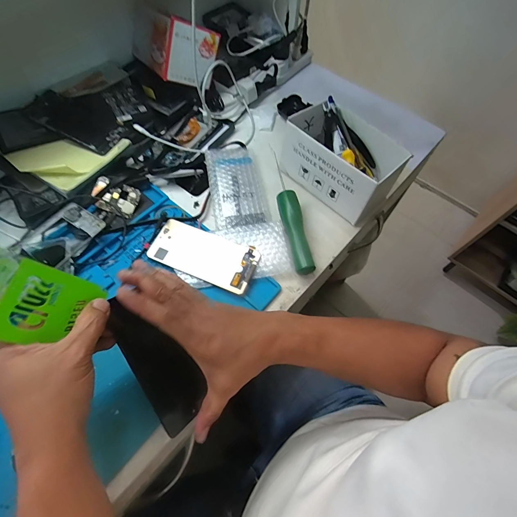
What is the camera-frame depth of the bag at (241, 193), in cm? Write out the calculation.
Opposite edges: (230, 148), (243, 226)
Actual span across the line of sight: about 13.6 cm
Span in pixels = sqrt((243 - 230)^2 + (226 - 148)^2) = 79 px
Focal length: about 300 px
Distance from the camera = focal length * actual span / span in pixels = 300 * 13.6 / 79 = 51.6 cm
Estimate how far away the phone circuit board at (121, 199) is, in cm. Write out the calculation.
Opposite edges: (101, 196), (137, 208)
Actual span across the line of sight: about 6.0 cm
Span in pixels = sqrt((137 - 101)^2 + (208 - 196)^2) = 38 px
Distance from the camera = focal length * actual span / span in pixels = 300 * 6.0 / 38 = 47.4 cm
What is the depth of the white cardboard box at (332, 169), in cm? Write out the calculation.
Opposite edges: (287, 118), (388, 194)
Actual span across the line of sight: about 20.7 cm
Span in pixels = sqrt((388 - 287)^2 + (194 - 118)^2) = 126 px
Distance from the camera = focal length * actual span / span in pixels = 300 * 20.7 / 126 = 49.3 cm
